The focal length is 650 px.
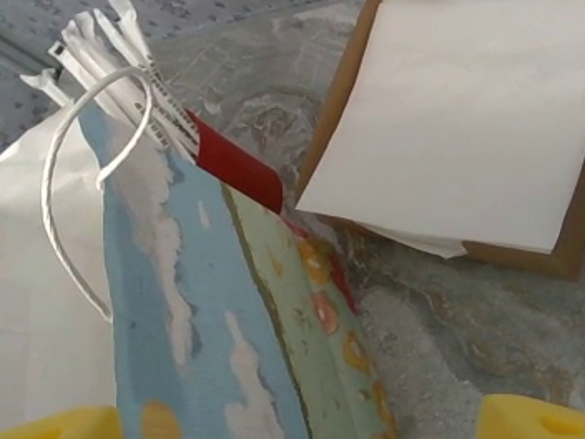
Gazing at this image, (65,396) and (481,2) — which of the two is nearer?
(65,396)

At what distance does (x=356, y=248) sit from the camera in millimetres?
535

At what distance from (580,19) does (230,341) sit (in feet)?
1.058

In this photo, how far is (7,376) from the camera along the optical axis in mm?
365

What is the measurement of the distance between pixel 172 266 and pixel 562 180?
0.242 m

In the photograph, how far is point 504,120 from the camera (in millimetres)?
446

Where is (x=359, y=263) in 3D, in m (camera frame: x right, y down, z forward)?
(0.054, 0.035, 0.528)

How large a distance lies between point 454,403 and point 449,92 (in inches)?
8.77

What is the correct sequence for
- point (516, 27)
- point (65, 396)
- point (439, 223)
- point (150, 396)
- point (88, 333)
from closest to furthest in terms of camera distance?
1. point (150, 396)
2. point (65, 396)
3. point (88, 333)
4. point (439, 223)
5. point (516, 27)

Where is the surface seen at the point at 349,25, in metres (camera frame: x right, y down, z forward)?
(0.056, -0.190, 0.626)

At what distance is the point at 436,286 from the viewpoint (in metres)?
0.482

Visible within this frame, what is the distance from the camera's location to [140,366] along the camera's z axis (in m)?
0.275

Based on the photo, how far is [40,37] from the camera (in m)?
0.903

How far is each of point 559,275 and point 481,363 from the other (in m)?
0.079

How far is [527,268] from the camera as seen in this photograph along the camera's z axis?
0.436 metres

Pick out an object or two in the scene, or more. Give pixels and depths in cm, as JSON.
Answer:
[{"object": "paper bag", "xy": [206, 333], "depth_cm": 33.4}]

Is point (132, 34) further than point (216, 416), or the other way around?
point (132, 34)

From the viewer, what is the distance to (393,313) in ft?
1.627
